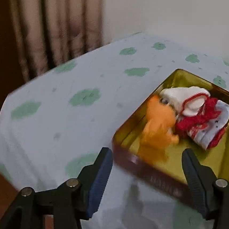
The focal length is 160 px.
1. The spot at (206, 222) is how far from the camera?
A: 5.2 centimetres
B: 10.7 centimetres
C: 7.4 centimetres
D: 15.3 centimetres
D
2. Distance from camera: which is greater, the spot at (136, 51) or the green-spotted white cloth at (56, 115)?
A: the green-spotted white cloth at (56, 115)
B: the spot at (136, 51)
B
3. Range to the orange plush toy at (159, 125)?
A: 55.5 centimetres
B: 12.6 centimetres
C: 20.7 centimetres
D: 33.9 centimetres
C
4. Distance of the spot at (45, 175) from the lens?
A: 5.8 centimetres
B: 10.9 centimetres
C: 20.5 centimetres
C
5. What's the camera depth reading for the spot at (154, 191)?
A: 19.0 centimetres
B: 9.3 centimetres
A
